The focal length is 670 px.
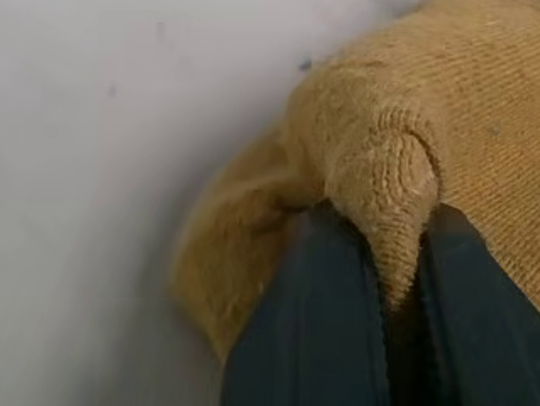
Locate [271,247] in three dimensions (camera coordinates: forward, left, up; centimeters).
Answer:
(10.7, 0.0, -0.7)

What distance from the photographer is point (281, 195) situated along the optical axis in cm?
10.8

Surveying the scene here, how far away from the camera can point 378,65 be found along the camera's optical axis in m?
0.116

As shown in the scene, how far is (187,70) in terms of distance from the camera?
0.152m

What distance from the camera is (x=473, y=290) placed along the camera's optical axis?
69 millimetres

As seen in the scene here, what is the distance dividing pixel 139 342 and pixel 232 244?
0.021 metres

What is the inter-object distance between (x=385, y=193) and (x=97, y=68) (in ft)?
0.290

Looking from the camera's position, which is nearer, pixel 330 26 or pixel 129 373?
pixel 129 373

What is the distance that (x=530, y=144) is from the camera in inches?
5.52

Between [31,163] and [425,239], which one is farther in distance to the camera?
[31,163]

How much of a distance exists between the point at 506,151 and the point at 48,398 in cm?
9.6

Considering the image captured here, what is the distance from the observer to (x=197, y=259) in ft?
0.364

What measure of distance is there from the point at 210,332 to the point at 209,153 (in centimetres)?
4.2

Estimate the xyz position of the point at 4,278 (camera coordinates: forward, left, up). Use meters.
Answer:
(0.107, 0.041, -0.012)

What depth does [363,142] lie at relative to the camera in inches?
3.34

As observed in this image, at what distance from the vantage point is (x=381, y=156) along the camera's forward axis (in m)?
0.080

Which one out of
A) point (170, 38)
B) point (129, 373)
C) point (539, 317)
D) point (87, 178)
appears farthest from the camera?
point (170, 38)

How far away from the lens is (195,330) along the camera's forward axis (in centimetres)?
10.9

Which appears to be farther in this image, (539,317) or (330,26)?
(330,26)

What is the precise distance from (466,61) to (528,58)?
0.025 m

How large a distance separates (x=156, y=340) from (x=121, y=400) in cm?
1.1

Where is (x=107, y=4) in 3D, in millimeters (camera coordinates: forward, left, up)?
(160, 39, 47)

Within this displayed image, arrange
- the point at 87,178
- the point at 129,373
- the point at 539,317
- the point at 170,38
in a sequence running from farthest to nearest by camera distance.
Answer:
1. the point at 170,38
2. the point at 87,178
3. the point at 129,373
4. the point at 539,317
